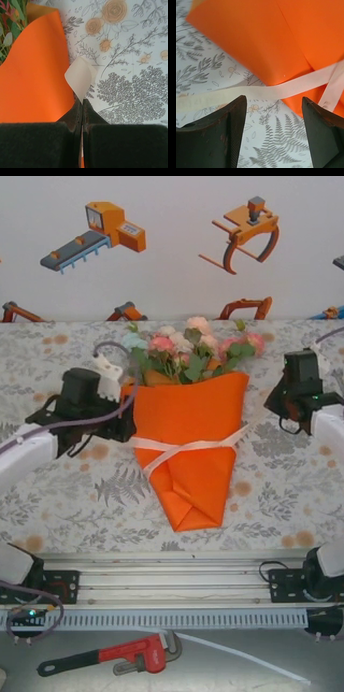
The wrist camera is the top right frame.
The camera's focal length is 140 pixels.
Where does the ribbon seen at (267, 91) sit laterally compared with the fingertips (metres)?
0.011 m to the left.
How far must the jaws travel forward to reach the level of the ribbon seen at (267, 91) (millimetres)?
55 mm.
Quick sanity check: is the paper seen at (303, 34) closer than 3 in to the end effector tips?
Nope.
